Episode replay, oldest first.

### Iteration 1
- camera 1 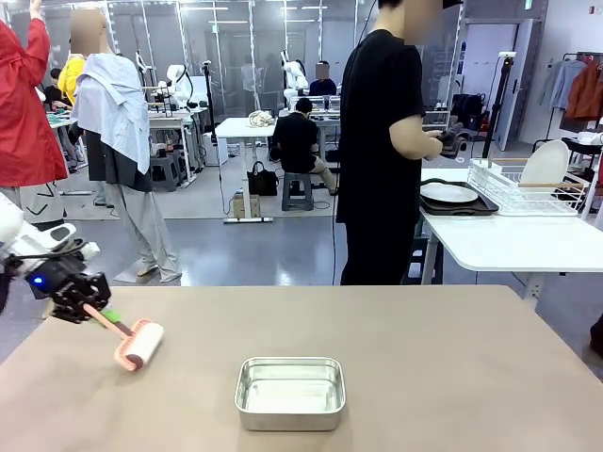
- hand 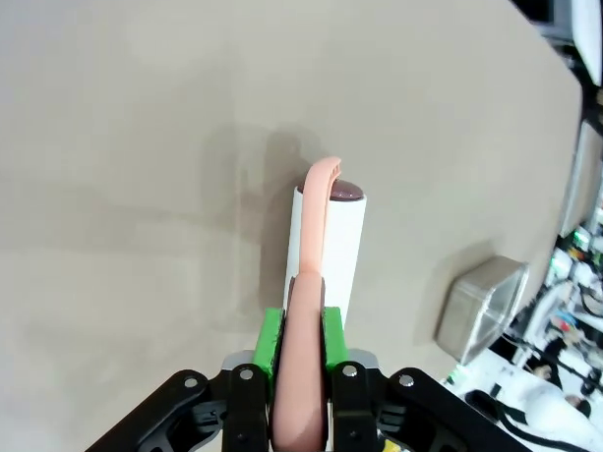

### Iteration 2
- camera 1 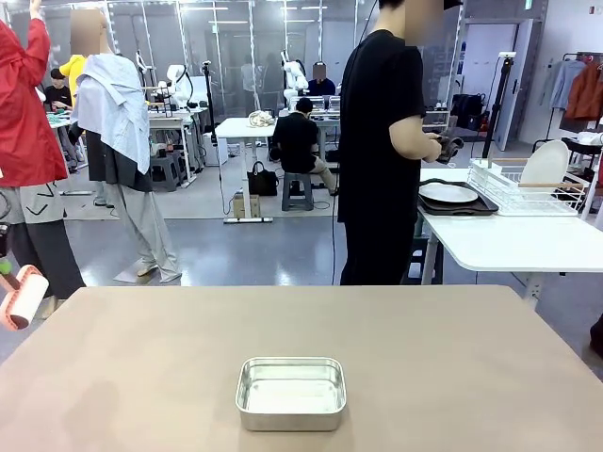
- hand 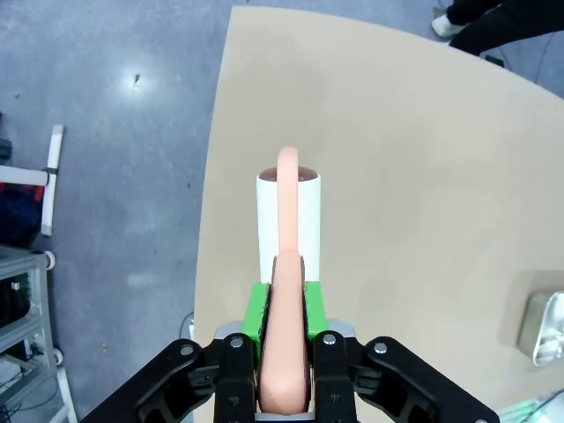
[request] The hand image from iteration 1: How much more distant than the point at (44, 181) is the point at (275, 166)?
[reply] My estimate is 7.8 centimetres.
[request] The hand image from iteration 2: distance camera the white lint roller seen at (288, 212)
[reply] The camera is 16.7 centimetres from the white lint roller seen at (288, 212).
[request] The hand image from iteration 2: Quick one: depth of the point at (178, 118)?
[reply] 114.2 centimetres.
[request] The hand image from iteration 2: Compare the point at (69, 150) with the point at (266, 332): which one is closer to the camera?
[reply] the point at (266, 332)
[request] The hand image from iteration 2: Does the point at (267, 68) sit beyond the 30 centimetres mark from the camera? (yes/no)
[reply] yes
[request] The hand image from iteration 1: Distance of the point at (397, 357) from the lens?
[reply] Somewhere near 40.2 centimetres.
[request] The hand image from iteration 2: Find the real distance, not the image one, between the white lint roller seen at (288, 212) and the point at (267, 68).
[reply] I'd say 28.1 centimetres.
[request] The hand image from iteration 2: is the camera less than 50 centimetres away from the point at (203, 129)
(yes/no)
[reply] no
